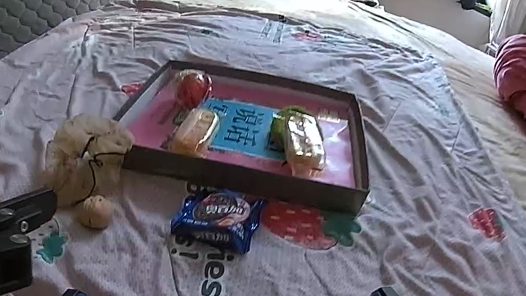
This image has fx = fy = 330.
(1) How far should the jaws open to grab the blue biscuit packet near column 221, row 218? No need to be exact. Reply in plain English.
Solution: The span of the blue biscuit packet near column 221, row 218 from edge to edge is 7 cm.
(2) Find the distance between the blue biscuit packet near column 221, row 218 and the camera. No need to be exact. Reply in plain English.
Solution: Relative to the camera, the blue biscuit packet near column 221, row 218 sits at a depth of 29 cm.
